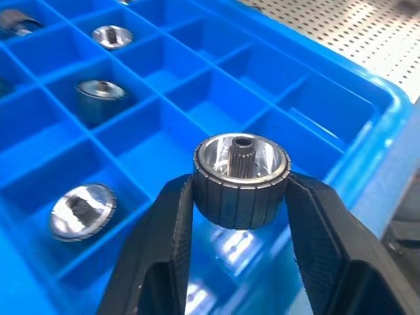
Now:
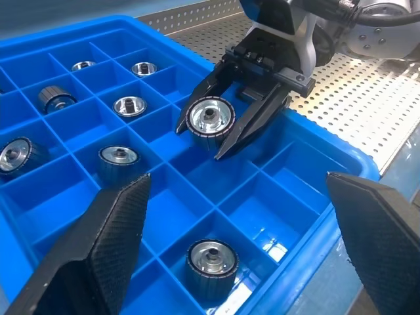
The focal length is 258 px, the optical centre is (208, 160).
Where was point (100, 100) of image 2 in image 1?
[75, 27]
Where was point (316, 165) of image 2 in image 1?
[332, 101]
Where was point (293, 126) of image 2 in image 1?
[305, 53]
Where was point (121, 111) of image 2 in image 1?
[102, 41]
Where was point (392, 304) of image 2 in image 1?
on the gripper
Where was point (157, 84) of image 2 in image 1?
[146, 14]
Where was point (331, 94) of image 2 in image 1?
[340, 35]
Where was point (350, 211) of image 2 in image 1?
on the gripper
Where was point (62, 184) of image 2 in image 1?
[35, 125]
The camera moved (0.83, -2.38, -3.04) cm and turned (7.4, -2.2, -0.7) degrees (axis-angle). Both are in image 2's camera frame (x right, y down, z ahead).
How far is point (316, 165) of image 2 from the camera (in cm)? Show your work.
Same point in image 1: (332, 101)
Lens distortion: small
Corrected for the turn = (332, 101) rotated by (-7.4, 2.2, 0.7) degrees = (342, 136)
Disparity in y = 136 - 165 = -29 px
Pixels from centre = 136 - 160 = -24 px
Depth = (focal length · move down - pixels from centre · move ahead) / disparity = (258 · (-2.38) - (-24) · (-3.04)) / (-29) = (-614.04 - 72.96) / (-29) = -687 / (-29) = 23.7 cm
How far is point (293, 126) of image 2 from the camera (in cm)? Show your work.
Same point in image 1: (305, 53)
Lens distortion: small
Corrected for the turn = (305, 53) rotated by (-7.4, 2.2, 0.7) degrees = (313, 90)
Disparity in y = 90 - 126 = -36 px
Pixels from centre = 90 - 160 = -70 px
Depth = (focal length · move down - pixels from centre · move ahead) / disparity = (258 · (-2.38) - (-70) · (-3.04)) / (-36) = (-614.04 - 212.8) / (-36) = -826.84 / (-36) = 23.0 cm
